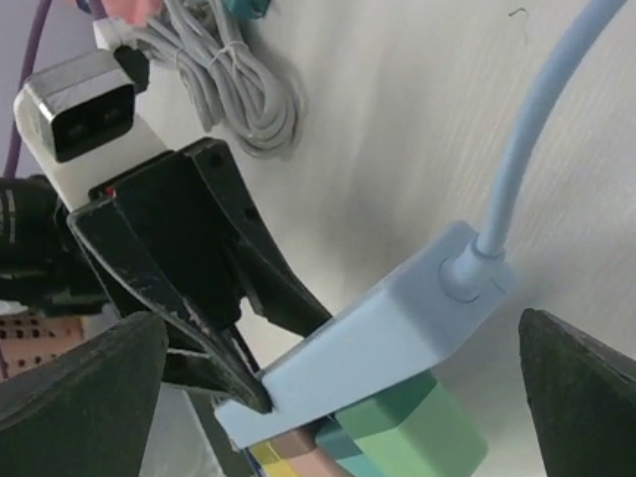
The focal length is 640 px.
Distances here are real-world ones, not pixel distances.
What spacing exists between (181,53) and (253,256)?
0.277 m

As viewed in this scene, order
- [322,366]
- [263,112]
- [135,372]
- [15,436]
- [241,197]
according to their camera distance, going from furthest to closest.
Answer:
[263,112]
[241,197]
[322,366]
[135,372]
[15,436]

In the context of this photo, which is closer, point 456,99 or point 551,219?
point 551,219

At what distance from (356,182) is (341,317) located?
0.167 meters

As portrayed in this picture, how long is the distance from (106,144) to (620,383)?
27.4 centimetres

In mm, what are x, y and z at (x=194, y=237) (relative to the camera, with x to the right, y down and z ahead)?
(-63, -1, 332)

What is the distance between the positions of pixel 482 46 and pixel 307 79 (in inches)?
6.10

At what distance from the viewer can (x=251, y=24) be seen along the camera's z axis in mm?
481

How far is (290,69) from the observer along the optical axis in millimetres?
434

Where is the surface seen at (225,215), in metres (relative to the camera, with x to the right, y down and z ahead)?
(-0.046, -0.012, 0.319)

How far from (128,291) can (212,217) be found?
0.057m

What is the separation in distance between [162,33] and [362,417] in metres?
0.433

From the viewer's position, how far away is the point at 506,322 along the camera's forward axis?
0.276m

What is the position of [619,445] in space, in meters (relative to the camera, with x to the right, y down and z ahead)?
(0.045, 0.031, 0.092)

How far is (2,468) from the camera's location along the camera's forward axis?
0.081 metres

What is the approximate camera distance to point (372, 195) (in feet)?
1.171

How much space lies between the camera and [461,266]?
0.579ft

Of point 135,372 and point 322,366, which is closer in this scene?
point 135,372

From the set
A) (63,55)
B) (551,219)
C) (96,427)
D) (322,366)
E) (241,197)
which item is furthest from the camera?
(63,55)

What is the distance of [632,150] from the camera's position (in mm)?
222

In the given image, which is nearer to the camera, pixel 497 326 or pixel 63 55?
pixel 497 326

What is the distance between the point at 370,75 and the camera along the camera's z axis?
356mm

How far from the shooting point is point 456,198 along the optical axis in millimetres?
300
